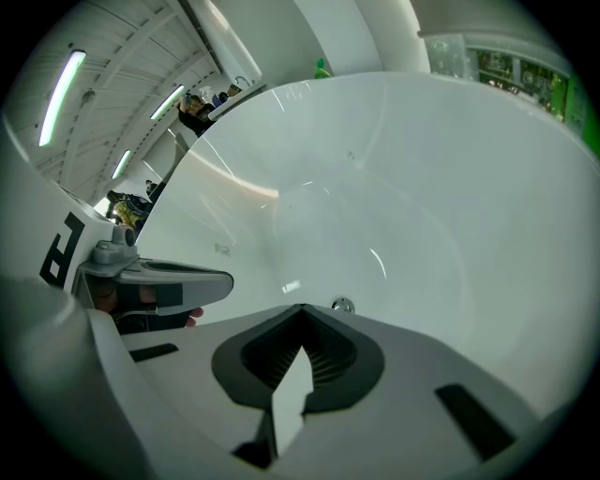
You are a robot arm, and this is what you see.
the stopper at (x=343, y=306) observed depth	36 centimeters
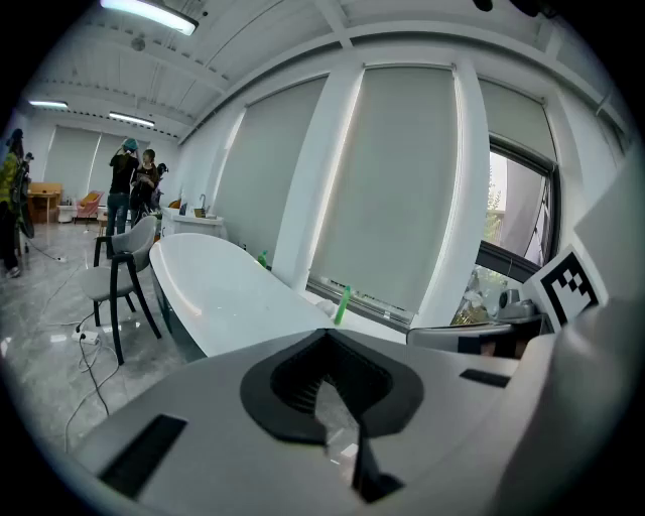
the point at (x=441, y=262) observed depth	69 centimeters
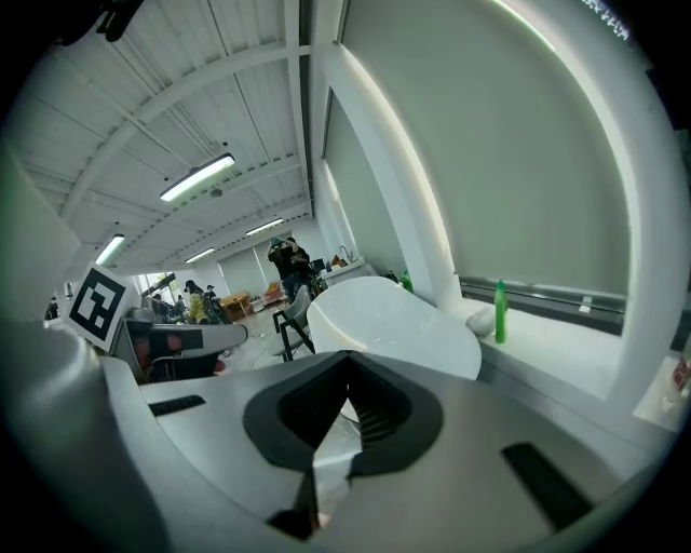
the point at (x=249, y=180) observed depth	225 centimeters
